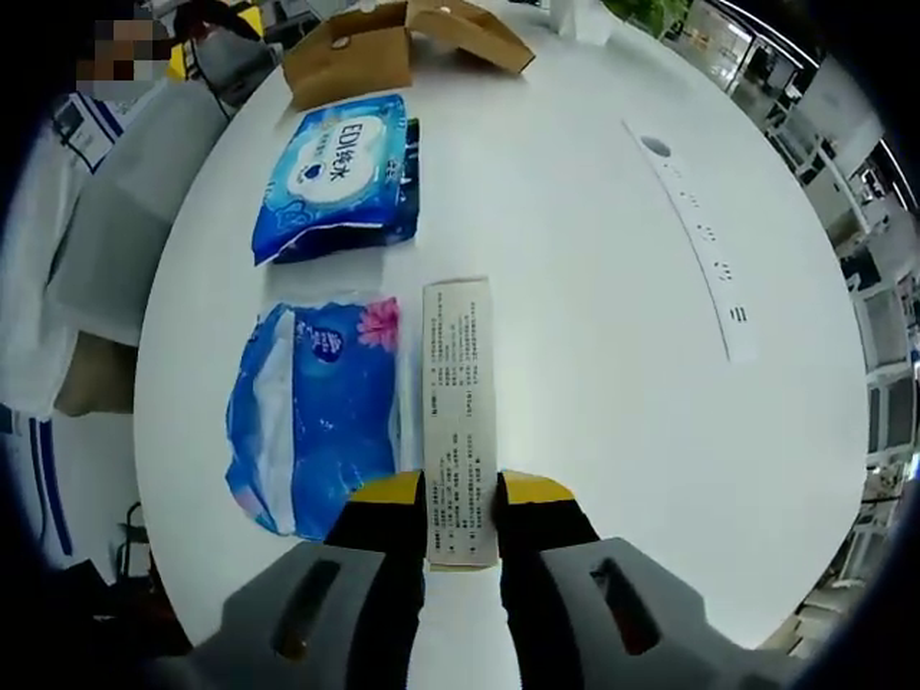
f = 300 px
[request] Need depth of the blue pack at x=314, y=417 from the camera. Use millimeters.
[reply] Approximately 114mm.
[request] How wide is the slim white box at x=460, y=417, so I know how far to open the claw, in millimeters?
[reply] The slim white box at x=460, y=417: about 27mm.
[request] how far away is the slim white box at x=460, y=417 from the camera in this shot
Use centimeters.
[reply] It's roughly 10.7cm from the lens.
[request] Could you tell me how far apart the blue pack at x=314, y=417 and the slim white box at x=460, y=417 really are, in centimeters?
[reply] My estimate is 6.3cm.
